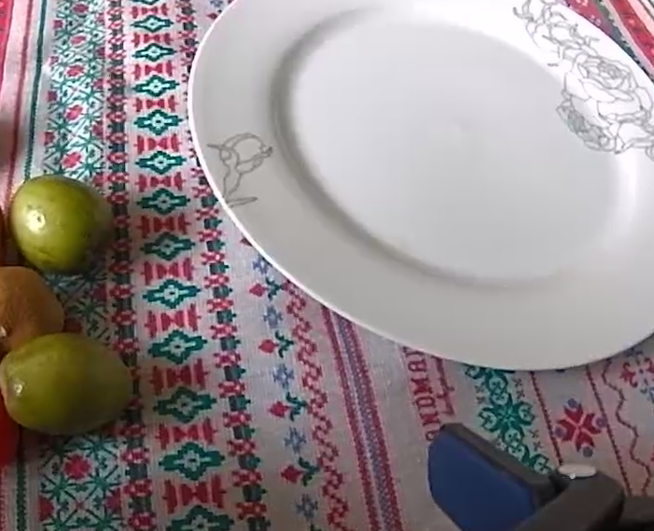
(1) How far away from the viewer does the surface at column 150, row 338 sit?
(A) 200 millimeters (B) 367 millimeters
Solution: A
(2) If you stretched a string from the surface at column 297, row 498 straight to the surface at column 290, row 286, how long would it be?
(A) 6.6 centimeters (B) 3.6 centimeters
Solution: A
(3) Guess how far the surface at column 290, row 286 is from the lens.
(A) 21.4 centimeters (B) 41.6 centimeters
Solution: A
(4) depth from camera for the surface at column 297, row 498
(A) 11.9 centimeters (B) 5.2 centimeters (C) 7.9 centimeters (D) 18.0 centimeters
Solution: D
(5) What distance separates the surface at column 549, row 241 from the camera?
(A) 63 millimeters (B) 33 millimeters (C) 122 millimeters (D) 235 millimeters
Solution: D
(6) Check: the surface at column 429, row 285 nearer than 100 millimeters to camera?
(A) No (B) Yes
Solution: A
